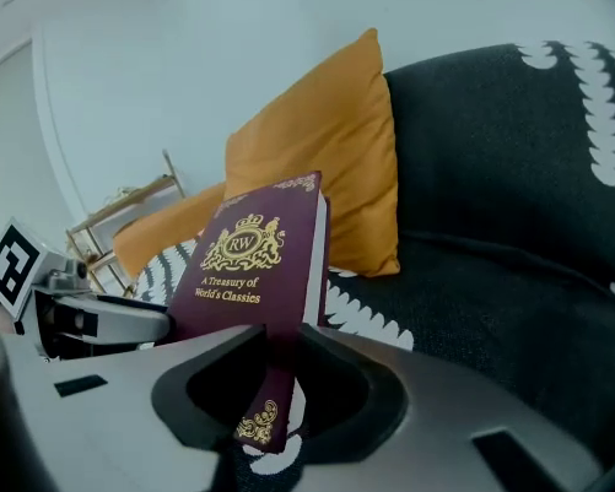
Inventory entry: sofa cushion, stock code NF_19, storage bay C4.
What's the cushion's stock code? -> The cushion's stock code is NF_19.
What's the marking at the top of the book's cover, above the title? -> A gold crest with a crown and the letters RW
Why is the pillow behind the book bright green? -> The pillow isn't green; it's a mustard orange colour.
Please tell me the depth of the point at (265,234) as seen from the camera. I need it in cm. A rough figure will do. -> 14 centimeters.
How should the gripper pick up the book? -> Grip it firmly across its thickness, keeping the covers closed so that the pages don't bend.
